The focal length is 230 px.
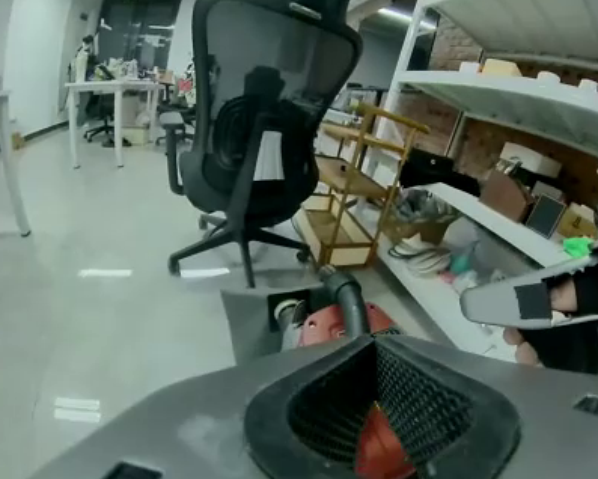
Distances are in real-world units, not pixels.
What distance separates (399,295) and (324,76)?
100.2cm

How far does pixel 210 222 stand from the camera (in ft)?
4.12

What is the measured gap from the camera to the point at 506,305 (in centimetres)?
9.0

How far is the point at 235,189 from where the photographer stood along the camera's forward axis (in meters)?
0.72

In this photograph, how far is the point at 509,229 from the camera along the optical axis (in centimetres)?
45.7

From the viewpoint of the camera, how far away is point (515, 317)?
83 mm

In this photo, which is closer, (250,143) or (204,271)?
(250,143)

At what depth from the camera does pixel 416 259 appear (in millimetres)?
926

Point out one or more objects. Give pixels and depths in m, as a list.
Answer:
- vacuum [318,324]: 0.361 m

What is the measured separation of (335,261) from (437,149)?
1131 millimetres

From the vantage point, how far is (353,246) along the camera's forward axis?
1067mm

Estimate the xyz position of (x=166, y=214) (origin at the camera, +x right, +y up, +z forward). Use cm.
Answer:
(-84.0, 14.4, 142.7)

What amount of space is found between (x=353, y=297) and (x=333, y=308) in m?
0.07

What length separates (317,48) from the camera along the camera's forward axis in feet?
1.76

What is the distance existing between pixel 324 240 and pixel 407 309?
0.52 m

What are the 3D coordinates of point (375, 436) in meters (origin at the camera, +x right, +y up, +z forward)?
(0.077, -0.248, 0.226)

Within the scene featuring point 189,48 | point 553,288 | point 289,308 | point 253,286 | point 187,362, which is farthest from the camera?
point 189,48

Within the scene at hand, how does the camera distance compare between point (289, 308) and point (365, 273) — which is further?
point (365, 273)
